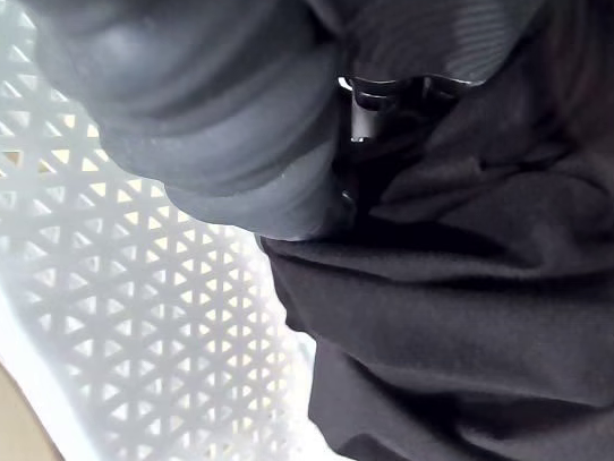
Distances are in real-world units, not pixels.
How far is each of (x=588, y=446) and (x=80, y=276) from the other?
6.27 inches

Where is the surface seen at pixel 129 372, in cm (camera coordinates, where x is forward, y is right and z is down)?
(13.1, -6.9, 5.6)

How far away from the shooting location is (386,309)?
85 mm

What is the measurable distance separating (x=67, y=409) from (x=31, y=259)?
0.168ft

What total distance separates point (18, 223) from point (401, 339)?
4.95 inches

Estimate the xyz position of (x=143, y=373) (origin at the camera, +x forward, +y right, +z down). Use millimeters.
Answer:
(136, -67, 58)

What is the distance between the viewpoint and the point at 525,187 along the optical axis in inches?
3.61

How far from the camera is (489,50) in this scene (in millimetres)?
78

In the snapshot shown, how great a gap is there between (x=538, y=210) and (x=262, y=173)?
0.07 m

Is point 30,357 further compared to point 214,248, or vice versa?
point 214,248

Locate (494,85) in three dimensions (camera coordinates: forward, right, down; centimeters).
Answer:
(9.3, 5.0, -3.9)

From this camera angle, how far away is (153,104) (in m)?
0.05

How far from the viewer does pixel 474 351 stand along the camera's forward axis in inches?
3.26

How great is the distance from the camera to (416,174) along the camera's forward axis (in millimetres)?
100

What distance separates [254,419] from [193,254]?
90mm

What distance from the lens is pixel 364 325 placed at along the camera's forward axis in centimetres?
8.8

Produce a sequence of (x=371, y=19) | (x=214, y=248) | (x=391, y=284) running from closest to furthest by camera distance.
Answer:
1. (x=371, y=19)
2. (x=391, y=284)
3. (x=214, y=248)

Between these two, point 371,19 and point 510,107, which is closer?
point 371,19

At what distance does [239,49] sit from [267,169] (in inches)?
1.00

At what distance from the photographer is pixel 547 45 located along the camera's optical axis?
3.45 inches

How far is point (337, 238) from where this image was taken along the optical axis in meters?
0.10

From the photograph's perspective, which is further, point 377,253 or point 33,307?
point 33,307

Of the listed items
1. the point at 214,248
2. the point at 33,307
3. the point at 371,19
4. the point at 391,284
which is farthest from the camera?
the point at 214,248
